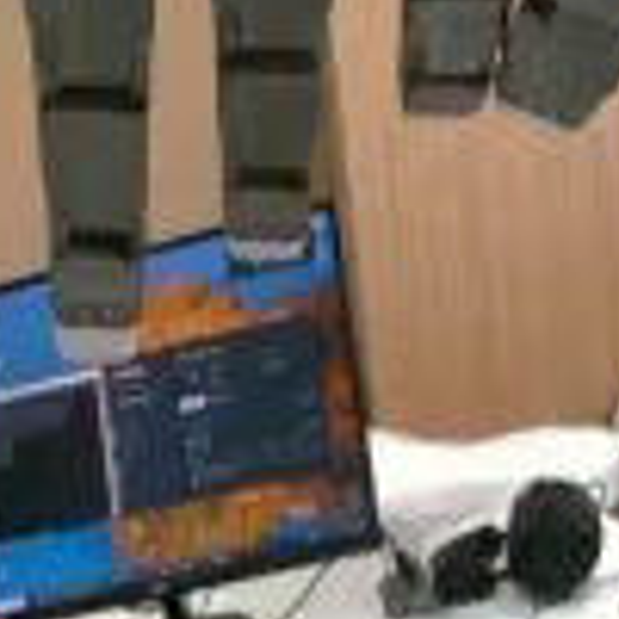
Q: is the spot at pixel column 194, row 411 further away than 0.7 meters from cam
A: yes
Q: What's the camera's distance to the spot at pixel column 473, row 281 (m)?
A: 2.61 meters
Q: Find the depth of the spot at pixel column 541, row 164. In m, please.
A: 2.66 meters
